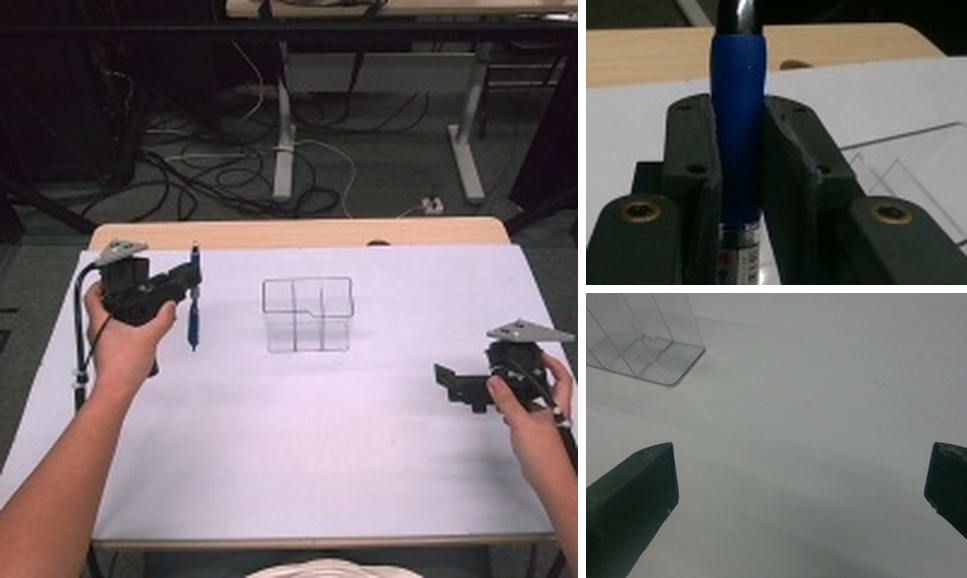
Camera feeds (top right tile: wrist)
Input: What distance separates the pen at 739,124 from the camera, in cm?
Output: approximately 10 cm
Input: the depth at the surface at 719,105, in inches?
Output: approximately 4 in
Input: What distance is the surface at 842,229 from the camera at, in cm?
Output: approximately 8 cm
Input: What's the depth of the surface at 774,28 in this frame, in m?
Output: approximately 0.55 m
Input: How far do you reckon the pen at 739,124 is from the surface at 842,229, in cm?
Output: approximately 3 cm
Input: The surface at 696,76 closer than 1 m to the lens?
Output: yes
